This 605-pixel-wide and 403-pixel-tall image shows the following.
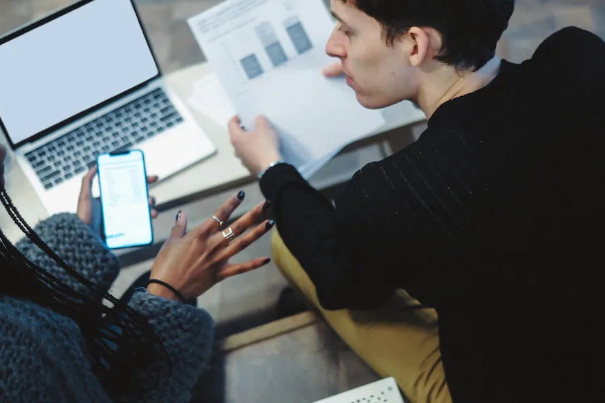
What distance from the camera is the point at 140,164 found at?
5.75 feet

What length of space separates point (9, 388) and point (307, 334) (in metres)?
0.76

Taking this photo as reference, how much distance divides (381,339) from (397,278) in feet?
1.08

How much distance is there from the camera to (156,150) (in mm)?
1817

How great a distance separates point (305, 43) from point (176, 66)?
0.97 meters

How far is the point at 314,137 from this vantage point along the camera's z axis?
175 cm

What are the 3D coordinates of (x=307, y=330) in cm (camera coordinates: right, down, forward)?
(1, 26, 174)

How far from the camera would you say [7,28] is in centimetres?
286

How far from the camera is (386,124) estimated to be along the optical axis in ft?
5.91

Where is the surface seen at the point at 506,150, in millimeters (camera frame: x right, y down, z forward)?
(290, -73, 1199)

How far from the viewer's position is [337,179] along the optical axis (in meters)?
2.29

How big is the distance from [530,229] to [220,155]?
812mm

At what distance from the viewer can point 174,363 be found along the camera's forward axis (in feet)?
4.64

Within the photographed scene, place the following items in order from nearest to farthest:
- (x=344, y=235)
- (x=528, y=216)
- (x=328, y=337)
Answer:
1. (x=528, y=216)
2. (x=344, y=235)
3. (x=328, y=337)

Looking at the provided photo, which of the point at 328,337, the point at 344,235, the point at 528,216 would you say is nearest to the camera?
the point at 528,216

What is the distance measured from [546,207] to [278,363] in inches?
28.3

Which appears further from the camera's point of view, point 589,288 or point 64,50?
point 64,50

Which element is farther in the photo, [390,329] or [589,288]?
[390,329]

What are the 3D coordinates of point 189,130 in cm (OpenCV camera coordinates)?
(-24, -15, 184)

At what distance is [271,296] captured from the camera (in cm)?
229

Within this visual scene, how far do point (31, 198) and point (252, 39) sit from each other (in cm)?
56

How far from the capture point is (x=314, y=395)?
1660 mm

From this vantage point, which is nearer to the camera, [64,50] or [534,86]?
[534,86]
